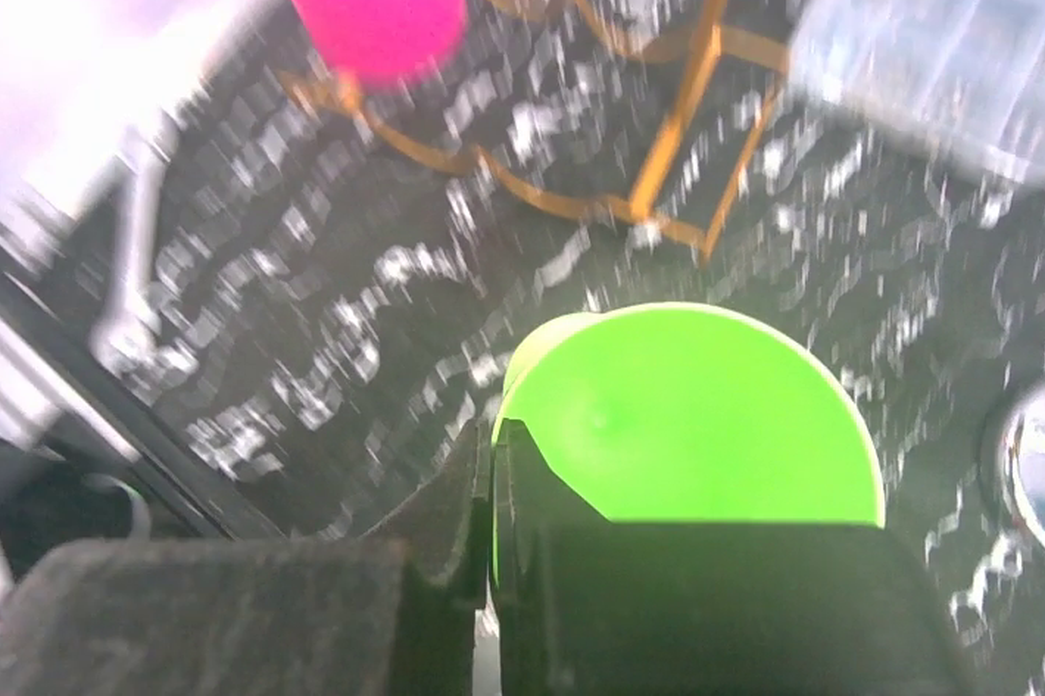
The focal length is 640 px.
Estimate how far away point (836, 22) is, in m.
0.47
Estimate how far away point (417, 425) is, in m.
0.47
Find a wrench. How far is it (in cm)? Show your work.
Position in the image: (124, 334)
Endpoints: (117, 373), (163, 111)
Size in pixels = sqrt((163 - 117)^2 + (373 - 111)^2) = 266 px
True size: about 22.3 cm
Distance from the camera = focal length * true size / size in pixels = 640 * 22.3 / 266 = 53.7 cm
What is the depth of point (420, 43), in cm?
31.1
